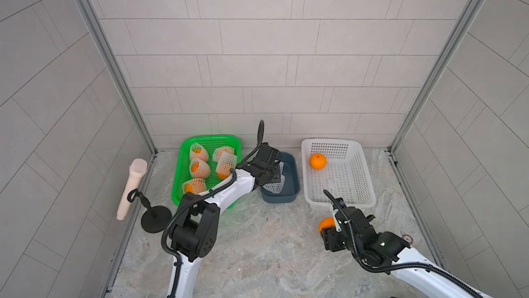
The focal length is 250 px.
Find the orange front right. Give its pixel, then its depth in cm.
(318, 161), 112.2 cm
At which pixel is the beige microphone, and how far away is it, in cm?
(138, 167), 76.3 cm
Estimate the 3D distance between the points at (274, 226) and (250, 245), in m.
0.12
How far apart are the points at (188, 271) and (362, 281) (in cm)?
58.1
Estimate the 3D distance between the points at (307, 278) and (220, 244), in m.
0.32
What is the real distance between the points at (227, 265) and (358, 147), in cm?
73.1
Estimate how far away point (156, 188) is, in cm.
107.4
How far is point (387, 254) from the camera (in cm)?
54.6
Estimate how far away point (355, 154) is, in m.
1.12
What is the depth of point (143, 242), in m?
0.92
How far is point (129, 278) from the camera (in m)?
0.84
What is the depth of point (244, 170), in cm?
71.1
